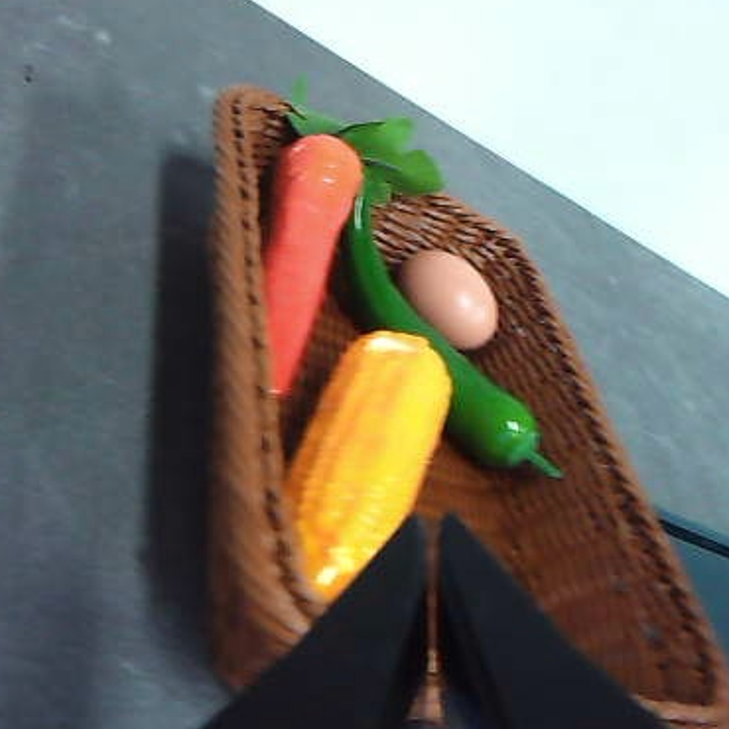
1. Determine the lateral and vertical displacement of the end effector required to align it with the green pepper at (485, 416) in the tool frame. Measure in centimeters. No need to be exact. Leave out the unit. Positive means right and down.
(2, 10)
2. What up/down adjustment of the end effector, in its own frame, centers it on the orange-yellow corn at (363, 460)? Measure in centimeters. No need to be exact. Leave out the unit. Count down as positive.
7
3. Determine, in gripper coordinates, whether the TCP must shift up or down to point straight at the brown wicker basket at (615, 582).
down
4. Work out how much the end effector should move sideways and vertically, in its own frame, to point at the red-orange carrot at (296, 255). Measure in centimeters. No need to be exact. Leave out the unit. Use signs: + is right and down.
(-6, 3)
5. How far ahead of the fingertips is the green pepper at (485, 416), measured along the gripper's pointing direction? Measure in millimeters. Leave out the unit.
246
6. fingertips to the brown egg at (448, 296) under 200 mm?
no
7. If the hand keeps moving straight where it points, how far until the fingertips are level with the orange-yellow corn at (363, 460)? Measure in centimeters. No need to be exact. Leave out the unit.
14
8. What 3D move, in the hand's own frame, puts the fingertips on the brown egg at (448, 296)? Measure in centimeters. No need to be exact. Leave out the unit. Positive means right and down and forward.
(1, 7, 32)
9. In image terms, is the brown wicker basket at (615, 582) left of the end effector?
no
